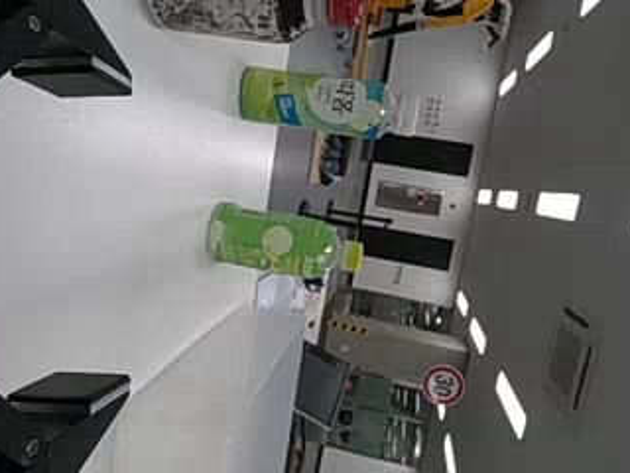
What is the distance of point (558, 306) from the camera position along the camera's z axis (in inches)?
164.42

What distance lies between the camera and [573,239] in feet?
13.554

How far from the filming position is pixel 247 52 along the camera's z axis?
1.416 feet

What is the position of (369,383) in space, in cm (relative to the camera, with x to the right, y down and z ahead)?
(132.4, 357.4, 1032.9)

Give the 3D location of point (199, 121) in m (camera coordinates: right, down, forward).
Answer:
(-0.097, -0.098, 0.363)

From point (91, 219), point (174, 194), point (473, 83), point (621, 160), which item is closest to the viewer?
point (91, 219)

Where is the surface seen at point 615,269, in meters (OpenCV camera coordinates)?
(2.364, 0.256, 3.249)

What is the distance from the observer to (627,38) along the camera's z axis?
3.818 m

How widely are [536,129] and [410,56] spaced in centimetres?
398.3

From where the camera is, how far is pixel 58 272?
239mm

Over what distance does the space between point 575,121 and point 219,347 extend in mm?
5385

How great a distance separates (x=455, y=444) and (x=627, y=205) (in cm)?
547.5

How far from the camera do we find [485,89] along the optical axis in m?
8.837

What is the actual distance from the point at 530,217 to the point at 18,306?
20.219 feet

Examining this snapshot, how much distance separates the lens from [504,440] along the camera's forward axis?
492.6cm

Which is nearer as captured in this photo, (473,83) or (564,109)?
(564,109)

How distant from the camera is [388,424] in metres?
10.278

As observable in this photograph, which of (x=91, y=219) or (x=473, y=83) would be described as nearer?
(x=91, y=219)

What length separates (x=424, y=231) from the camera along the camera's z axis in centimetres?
959.8

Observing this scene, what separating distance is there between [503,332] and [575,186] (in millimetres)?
2361

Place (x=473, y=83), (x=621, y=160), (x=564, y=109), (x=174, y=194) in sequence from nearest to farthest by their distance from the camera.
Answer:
(x=174, y=194)
(x=621, y=160)
(x=564, y=109)
(x=473, y=83)

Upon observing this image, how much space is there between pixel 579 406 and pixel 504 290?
2.847 metres
